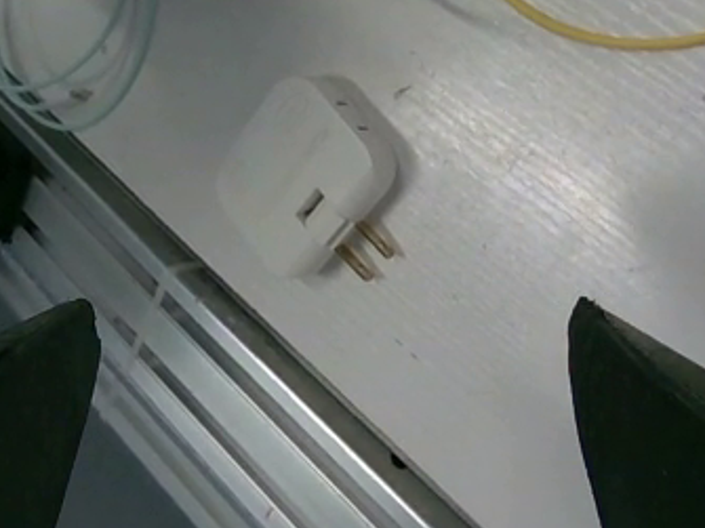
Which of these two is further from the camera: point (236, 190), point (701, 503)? point (236, 190)
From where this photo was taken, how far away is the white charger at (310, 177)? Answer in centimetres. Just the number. 29.3
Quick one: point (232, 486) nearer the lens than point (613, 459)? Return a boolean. False
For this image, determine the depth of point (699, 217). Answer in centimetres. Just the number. 23.2
